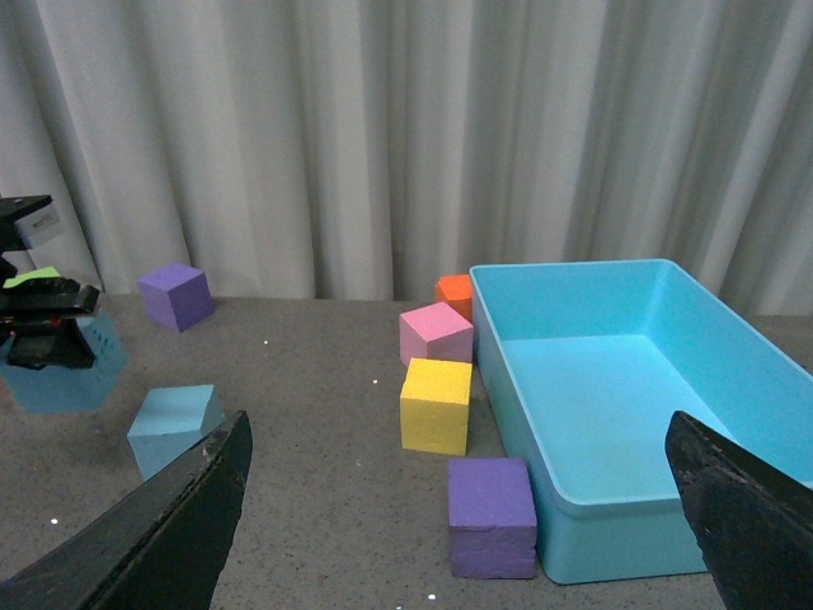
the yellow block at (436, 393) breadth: 0.058 m
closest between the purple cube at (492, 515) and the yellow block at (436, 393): the purple cube
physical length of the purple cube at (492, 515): 0.080 m
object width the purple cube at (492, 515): 0.056 m
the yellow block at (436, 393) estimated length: 0.083 m
